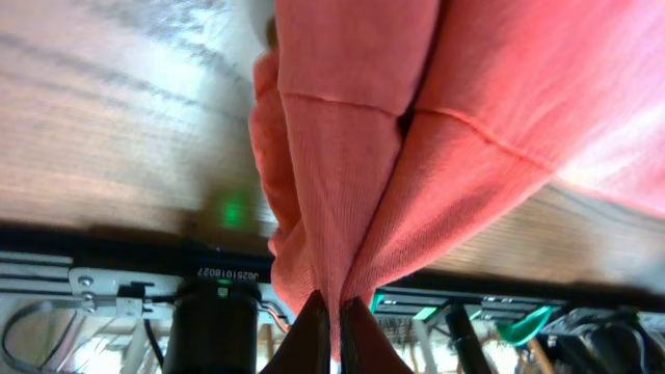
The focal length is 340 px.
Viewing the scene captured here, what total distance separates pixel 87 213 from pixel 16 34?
11.7cm

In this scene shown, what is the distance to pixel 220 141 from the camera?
20.0 centimetres

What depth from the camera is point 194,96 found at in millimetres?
179

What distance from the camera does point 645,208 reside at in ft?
1.008

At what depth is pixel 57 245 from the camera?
229 millimetres

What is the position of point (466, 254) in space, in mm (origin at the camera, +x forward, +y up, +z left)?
(324, -64, -126)

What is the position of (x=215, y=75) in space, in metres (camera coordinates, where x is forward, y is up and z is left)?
(0.173, 0.058, 0.061)

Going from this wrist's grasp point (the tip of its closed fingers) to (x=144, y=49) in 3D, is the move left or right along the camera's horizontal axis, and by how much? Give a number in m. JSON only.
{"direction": "left", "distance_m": 0.090}

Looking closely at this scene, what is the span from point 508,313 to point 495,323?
0.029 m

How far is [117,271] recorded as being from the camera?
227mm

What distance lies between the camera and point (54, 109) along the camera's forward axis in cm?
17.3

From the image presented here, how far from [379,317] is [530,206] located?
7.09 inches

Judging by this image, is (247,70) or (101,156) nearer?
(247,70)

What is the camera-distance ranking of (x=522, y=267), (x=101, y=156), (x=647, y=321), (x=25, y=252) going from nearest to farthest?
1. (x=101, y=156)
2. (x=25, y=252)
3. (x=522, y=267)
4. (x=647, y=321)

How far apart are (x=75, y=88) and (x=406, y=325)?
0.357 metres

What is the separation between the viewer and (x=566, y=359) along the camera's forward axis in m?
0.440

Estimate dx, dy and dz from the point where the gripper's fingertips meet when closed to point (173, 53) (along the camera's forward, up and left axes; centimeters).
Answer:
(6.7, 9.9, 7.8)

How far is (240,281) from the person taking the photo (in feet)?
0.839

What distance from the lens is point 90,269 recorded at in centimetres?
22.1

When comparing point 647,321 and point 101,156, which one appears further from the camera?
point 647,321

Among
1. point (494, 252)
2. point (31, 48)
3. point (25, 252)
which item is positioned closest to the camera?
point (31, 48)

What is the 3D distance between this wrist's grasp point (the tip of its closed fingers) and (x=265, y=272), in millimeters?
185

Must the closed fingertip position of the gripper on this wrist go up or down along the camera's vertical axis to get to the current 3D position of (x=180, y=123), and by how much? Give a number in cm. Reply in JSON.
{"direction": "up", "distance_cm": 7.0}

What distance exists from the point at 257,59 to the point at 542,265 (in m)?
0.357

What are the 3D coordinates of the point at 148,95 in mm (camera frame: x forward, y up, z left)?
(175, 48, 98)

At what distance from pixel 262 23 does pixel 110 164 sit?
126 mm
